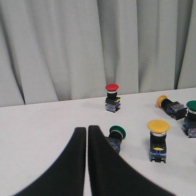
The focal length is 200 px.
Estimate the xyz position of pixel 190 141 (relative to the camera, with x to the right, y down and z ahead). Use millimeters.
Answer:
(195, 92, 439)

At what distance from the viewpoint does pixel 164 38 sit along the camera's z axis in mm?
592

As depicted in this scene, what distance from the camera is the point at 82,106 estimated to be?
0.629 meters

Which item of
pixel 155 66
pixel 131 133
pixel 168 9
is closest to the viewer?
pixel 131 133

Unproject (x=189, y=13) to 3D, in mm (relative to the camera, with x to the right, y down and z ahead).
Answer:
(259, -240, 571)

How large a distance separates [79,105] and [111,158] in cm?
55.6

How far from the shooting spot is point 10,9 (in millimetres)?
529

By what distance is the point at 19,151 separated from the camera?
456 mm

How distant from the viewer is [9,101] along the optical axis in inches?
26.35

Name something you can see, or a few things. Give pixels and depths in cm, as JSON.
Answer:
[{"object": "yellow button", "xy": [167, 105], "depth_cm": 53.3}, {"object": "red button", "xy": [111, 98], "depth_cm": 56.3}, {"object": "green-capped switch", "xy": [115, 136], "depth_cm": 42.7}]

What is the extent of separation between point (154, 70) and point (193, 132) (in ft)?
0.854

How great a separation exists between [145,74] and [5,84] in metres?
0.456

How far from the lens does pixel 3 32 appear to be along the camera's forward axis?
0.575 meters

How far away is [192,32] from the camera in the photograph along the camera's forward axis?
589mm

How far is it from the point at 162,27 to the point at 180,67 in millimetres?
157

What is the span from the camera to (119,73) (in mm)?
639

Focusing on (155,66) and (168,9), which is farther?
(155,66)
